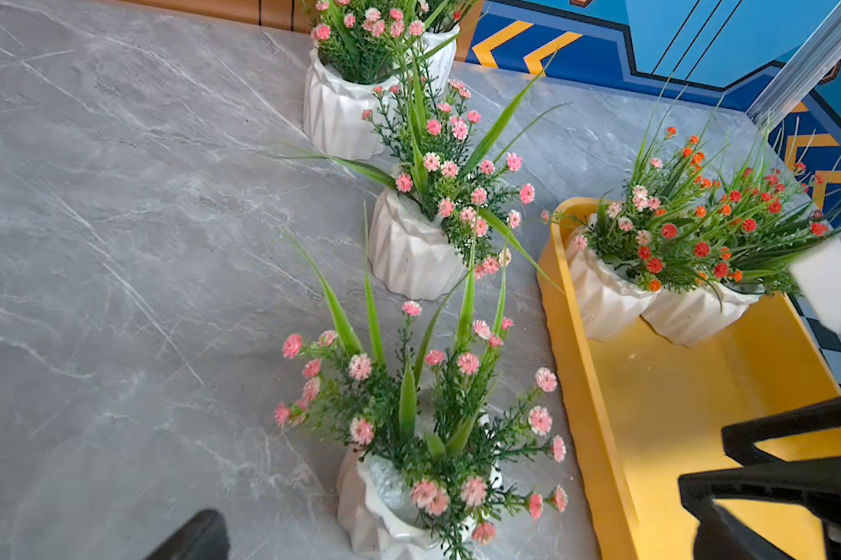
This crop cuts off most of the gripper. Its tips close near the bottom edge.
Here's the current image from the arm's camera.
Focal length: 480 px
How far must the arm move sideways so the gripper is aligned with the potted gypsophila at x=424, y=490, in cm? -> For the potted gypsophila at x=424, y=490: 1.8 centimetres to the left.
is the gripper right of the white faceted pot at x=415, y=261
Reply YES or NO. -> YES
Estimate how much forward motion is left before the fingertips draw level with the white faceted pot at x=415, y=261. Use cm. -> The white faceted pot at x=415, y=261 is 27.7 centimetres ahead.
Along the direction of approach, how far does the potted gypsophila at x=424, y=490 lie ahead of the tips, in cm? -> 8.5 centimetres in the pointing direction.
